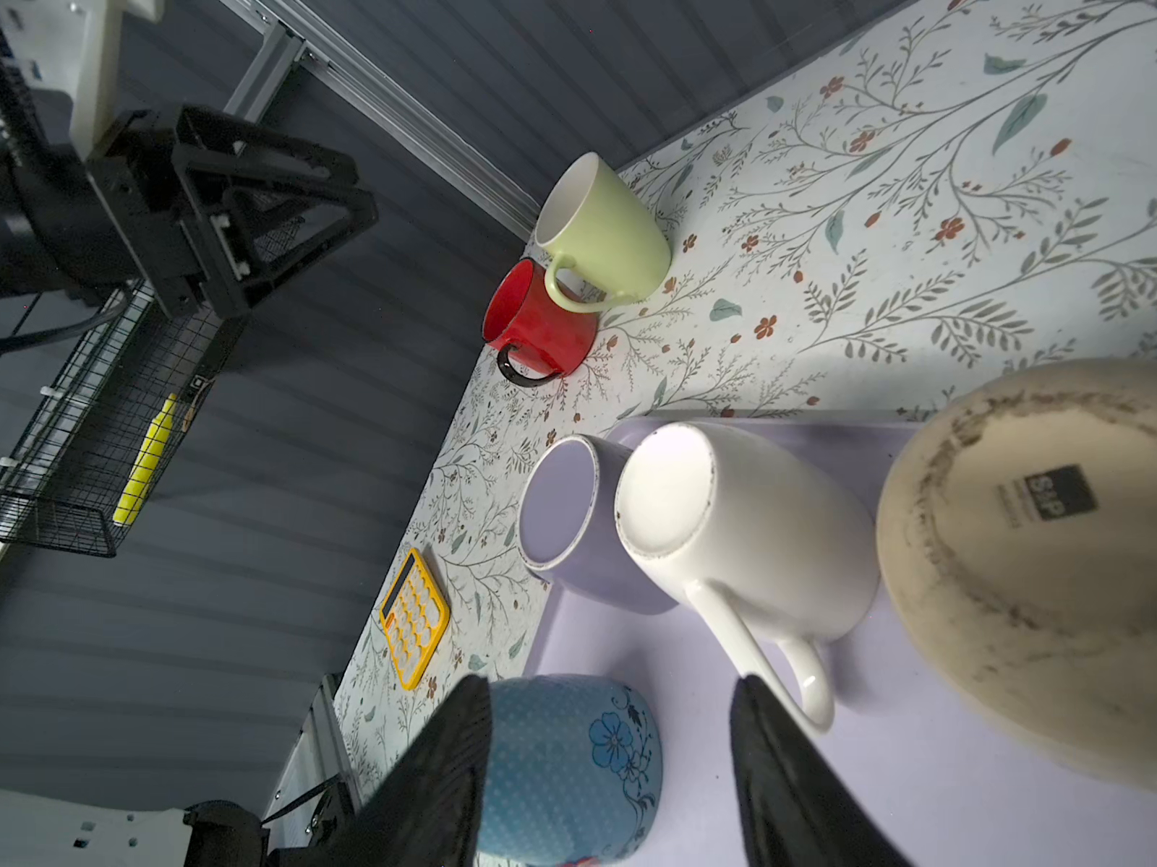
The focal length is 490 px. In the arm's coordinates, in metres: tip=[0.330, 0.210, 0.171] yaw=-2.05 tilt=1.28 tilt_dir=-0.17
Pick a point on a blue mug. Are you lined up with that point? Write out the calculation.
Blue mug: at (571, 792)
Spot straight below the gripper: (905, 765)
Offset right in the image ≈ -0.130 m
Offset up in the image ≈ -0.004 m
Image right, in the arm's axes = (cos(yaw), sin(yaw)) = (cos(-2.05), sin(-2.05)) = (-0.461, -0.887)
Image up, in the arm's axes = (-sin(yaw), cos(yaw)) = (0.887, -0.461)
Move = offset right · image right + offset up · image up = -0.130 · (-0.461, -0.887) + (-0.004) · (0.887, -0.461) = (0.056, 0.117) m
New position = tip + move = (0.330, 0.210) + (0.056, 0.117) = (0.386, 0.327) m
Distance to move = √(0.056² + 0.117²) = 0.130 m
Lined up (within 0.02 m)? 0.130 ≥ 0.02, so no
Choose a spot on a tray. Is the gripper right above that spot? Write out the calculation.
Tray: at (966, 799)
Spot straight below the gripper: (905, 765)
Offset right in the image ≈ 0.016 m
Offset up in the image ≈ -0.011 m
Image right, in the arm's axes = (cos(yaw), sin(yaw)) = (cos(-2.05), sin(-2.05)) = (-0.461, -0.887)
Image up, in the arm's axes = (-sin(yaw), cos(yaw)) = (0.887, -0.461)
Move = offset right · image right + offset up · image up = 0.016 · (-0.461, -0.887) + (-0.011) · (0.887, -0.461) = (-0.017, -0.009) m
New position = tip + move = (0.330, 0.210) + (-0.017, -0.009) = (0.313, 0.201) m
Distance to move = √((-0.017)² + (-0.009)²) = 0.019 m
Lined up (within 0.02 m)? 0.019 < 0.02, so yes
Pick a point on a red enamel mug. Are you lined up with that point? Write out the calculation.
Red enamel mug: at (537, 335)
Spot straight below the gripper: (905, 765)
Offset right in the image ≈ -0.187 m
Offset up in the image ≈ 0.324 m
Image right, in the arm's axes = (cos(yaw), sin(yaw)) = (cos(-2.05), sin(-2.05)) = (-0.461, -0.887)
Image up, in the arm's axes = (-sin(yaw), cos(yaw)) = (0.887, -0.461)
Move = offset right · image right + offset up · image up = -0.187 · (-0.461, -0.887) + 0.324 · (0.887, -0.461) = (0.374, 0.017) m
New position = tip + move = (0.330, 0.210) + (0.374, 0.017) = (0.704, 0.227) m
Distance to move = √(0.374² + 0.017²) = 0.374 m
Lined up (within 0.02 m)? 0.374 ≥ 0.02, so no
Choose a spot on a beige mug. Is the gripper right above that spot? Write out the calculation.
Beige mug: at (1106, 507)
Spot straight below the gripper: (905, 765)
Offset right in the image ≈ 0.085 m
Offset up in the image ≈ 0.031 m
Image right, in the arm's axes = (cos(yaw), sin(yaw)) = (cos(-2.05), sin(-2.05)) = (-0.461, -0.887)
Image up, in the arm's axes = (-sin(yaw), cos(yaw)) = (0.887, -0.461)
Move = offset right · image right + offset up · image up = 0.085 · (-0.461, -0.887) + 0.031 · (0.887, -0.461) = (-0.012, -0.090) m
New position = tip + move = (0.330, 0.210) + (-0.012, -0.090) = (0.318, 0.120) m
Distance to move = √((-0.012)² + (-0.090)²) = 0.091 m
Lined up (within 0.02 m)? 0.091 ≥ 0.02, so no
